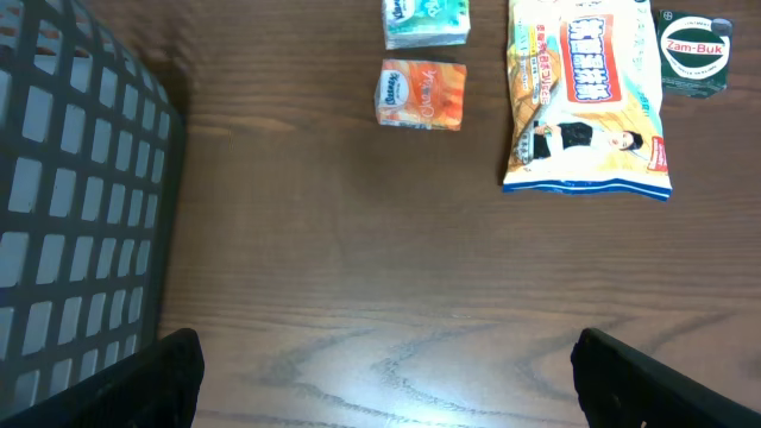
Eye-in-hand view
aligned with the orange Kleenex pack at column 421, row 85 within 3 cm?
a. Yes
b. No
b.
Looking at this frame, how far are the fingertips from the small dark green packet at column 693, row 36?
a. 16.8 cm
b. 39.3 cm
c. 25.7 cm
b.
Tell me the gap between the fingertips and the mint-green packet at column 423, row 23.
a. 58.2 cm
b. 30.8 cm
b.
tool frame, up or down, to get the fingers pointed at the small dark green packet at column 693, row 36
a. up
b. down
a.
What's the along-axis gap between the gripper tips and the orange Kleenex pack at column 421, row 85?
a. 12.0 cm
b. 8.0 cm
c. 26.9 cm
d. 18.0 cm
c.
